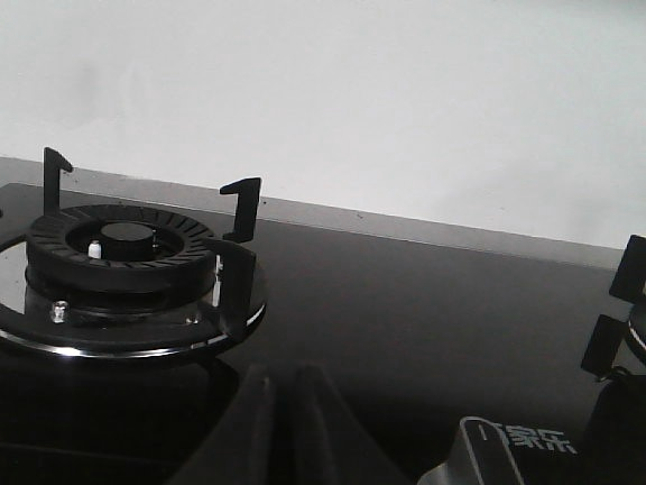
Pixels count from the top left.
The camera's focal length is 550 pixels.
<question>Looking at the gripper, is the silver knob at pixel [483, 482] off to its left or its right?</question>
<answer>right</answer>
<question>61 millimeters forward along the gripper axis — would that still leave it short of the silver knob at pixel [483, 482]? Return a boolean.</question>
<answer>false</answer>
<question>wrist view, how much up or down to line the jaws with the silver knob at pixel [483, 482]?</question>
<answer>down by 58 millimeters</answer>
